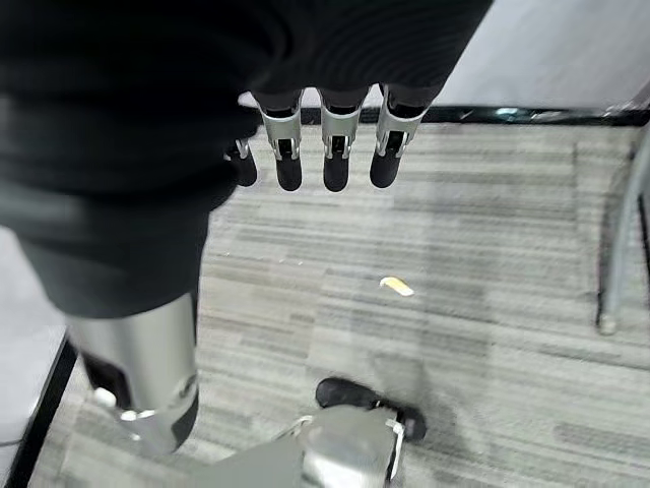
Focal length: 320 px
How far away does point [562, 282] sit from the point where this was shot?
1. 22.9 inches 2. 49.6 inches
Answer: 1
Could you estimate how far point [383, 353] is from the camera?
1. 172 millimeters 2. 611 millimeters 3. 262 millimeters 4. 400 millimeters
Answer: 2
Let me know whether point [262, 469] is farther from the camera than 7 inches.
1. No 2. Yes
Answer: 2
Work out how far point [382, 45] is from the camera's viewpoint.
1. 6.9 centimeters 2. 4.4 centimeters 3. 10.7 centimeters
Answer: 1
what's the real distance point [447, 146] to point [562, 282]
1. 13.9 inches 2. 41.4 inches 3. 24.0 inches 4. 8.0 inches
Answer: 1
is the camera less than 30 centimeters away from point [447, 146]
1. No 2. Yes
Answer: 1
